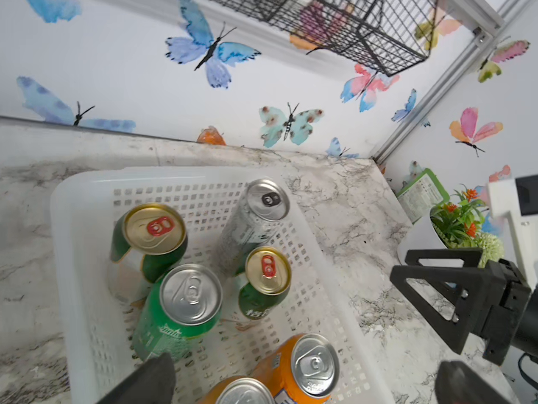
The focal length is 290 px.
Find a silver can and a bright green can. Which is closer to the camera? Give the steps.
Silver can: at (262, 209), depth: about 31.0 cm
Bright green can: at (182, 306), depth: about 24.6 cm
Compare the depths: 24.6 < 31.0
Closer: bright green can
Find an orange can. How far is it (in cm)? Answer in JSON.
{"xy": [298, 373], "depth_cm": 26.4}
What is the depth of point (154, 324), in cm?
24.4
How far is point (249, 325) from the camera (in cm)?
34.7
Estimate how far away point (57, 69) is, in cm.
37.0
